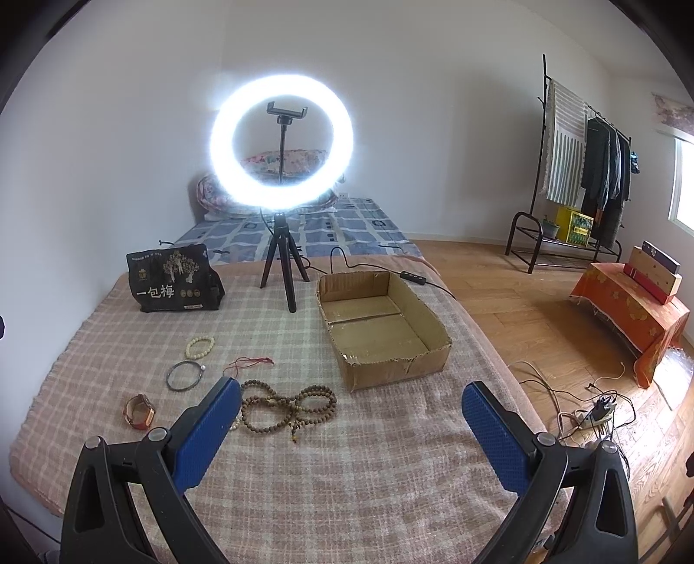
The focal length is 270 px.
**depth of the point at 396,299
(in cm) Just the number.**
56

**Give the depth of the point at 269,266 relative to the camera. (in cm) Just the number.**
60

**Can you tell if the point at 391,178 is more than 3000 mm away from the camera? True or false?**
false

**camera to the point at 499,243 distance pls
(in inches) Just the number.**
80

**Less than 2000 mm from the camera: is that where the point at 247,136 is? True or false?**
true

